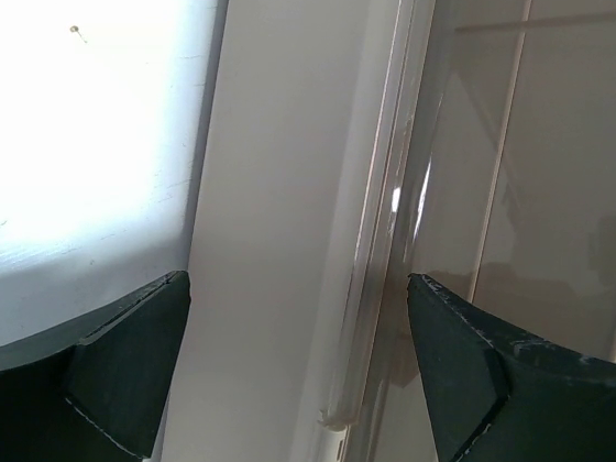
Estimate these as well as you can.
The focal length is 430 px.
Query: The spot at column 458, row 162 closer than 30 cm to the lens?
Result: Yes
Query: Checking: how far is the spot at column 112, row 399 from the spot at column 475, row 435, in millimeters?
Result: Somewhere around 78 mm.
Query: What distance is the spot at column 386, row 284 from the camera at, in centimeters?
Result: Roughly 14.3 cm from the viewpoint.
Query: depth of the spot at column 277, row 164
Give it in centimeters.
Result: The depth is 15.2 cm.
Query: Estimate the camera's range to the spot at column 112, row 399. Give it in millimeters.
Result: The camera is 95 mm from the spot at column 112, row 399.
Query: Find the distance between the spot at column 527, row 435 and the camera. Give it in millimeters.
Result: 66 mm from the camera.
